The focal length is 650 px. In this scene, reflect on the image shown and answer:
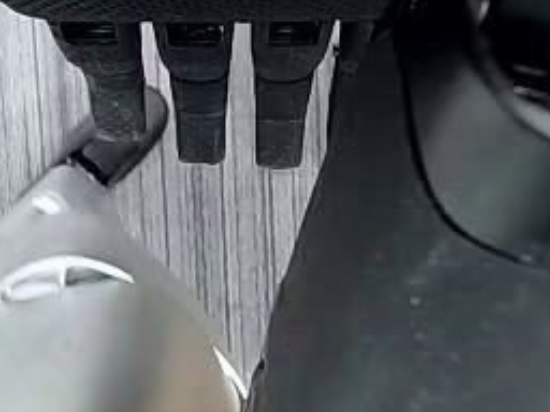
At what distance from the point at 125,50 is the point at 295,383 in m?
0.08

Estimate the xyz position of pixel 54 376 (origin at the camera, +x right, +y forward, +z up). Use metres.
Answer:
(-0.053, 0.162, -0.041)

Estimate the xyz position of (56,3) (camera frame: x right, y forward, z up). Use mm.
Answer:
(-31, 89, 29)

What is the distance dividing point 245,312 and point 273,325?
640mm

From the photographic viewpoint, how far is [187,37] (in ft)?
0.45

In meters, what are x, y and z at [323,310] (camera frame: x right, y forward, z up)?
(0.005, 0.074, -0.011)

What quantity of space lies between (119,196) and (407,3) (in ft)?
2.04

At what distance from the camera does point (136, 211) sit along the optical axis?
66.8 centimetres

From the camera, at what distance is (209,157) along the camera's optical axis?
7.59 inches

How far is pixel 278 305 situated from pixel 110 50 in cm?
7.3

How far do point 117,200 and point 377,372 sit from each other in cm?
61.4

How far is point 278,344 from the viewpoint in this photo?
0.08 m

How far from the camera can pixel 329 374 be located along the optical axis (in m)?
0.07

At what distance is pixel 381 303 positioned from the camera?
0.222 ft

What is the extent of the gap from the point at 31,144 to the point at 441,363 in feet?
2.02

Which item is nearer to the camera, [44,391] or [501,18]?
[501,18]

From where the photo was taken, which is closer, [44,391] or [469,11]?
[469,11]

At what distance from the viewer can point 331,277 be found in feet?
0.24

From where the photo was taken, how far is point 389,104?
0.06m

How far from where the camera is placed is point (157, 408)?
15.9cm
